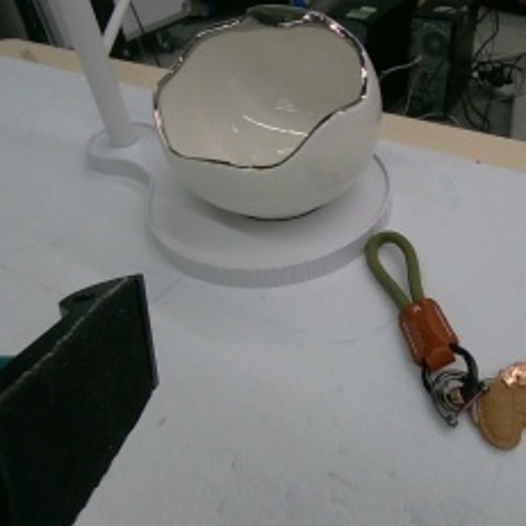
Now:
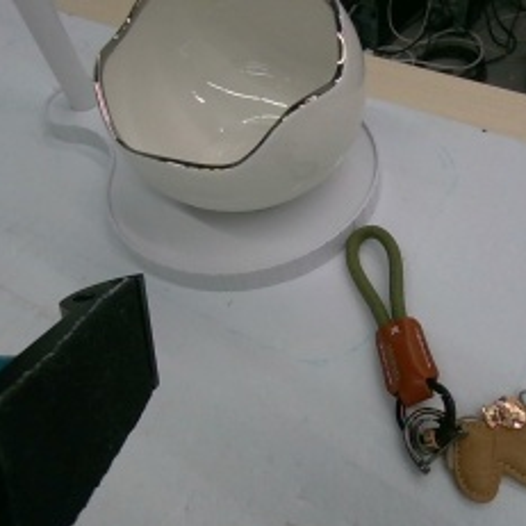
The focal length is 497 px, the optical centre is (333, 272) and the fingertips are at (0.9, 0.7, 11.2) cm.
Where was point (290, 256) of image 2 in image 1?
[317, 254]
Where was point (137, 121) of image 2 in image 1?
[183, 142]
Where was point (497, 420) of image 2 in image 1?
[513, 380]
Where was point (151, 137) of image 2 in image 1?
[193, 156]
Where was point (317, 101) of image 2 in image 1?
[344, 115]
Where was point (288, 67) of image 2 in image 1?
[312, 104]
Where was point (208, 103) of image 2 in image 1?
[241, 133]
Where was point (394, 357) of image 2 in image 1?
[418, 330]
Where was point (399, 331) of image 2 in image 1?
[420, 308]
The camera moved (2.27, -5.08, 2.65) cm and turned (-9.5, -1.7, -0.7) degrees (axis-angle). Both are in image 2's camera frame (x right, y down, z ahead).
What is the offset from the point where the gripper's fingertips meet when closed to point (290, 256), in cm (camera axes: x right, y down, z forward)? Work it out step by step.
In image 1: (317, 254)
Lens distortion: small
Without the rotation = (317, 254) rotated by (9.5, 1.7, 0.7) degrees = (332, 170)
Shift in y = 170 − 256 = -86 px
Pixels from centre = 170 − 272 = -102 px
Depth = (focal length × move down − pixels from centre × move ahead) ÷ shift = (497 × (-5.08) − (-102) × 2.65) ÷ (-86) = (-2524.76 − (-270.3)) ÷ (-86) = -2254.46 ÷ (-86) = 26.2 cm
Right of the camera = (x − centre x) × depth ÷ focal length = (290 − 333) × 26.2 ÷ 497 = -2.3 cm
Down from the camera = (y − centre y) × depth ÷ focal length = (256 − 272) × 26.2 ÷ 497 = -0.8 cm
Offset = (right, down, depth) − fingertips = (-2.3, -0.8, 26.2) − (0.9, 0.7, 11.2) = (-3.2, -1.5, 15.0) cm
Between the fingers? no
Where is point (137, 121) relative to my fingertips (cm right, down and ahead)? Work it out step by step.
In image 1: (183, 142)
Lens distortion: small
Without the rotation = (183, 142) rotated by (9.5, 1.7, 0.7) degrees = (193, 49)
Shift in y = 49 − 121 = -72 px
Pixels from centre = 49 − 272 = -223 px
Depth = (focal length × move down − pixels from centre × move ahead) ÷ shift = (497 × (-5.08) − (-223) × 2.65) ÷ (-72) = (-2524.76 − (-590.95)) ÷ (-72) = -1933.81 ÷ (-72) = 26.9 cm
Right of the camera = (x − centre x) × depth ÷ focal length = (137 − 333) × 26.9 ÷ 497 = -10.6 cm
Down from the camera = (y − centre y) × depth ÷ focal length = (121 − 272) × 26.9 ÷ 497 = -8.2 cm
Offset = (right, down, depth) − fingertips = (-10.6, -8.2, 26.9) − (0.9, 0.7, 11.2) = (-11.5, -8.9, 15.7) cm
Between the fingers? no
